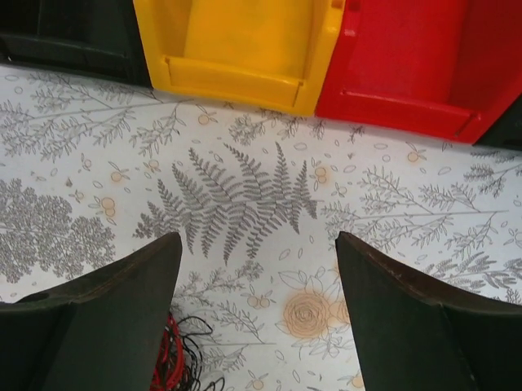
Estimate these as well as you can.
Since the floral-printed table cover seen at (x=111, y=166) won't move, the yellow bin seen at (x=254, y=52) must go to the left in the image to meet it.
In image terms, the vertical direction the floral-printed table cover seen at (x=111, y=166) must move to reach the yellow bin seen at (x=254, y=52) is up.
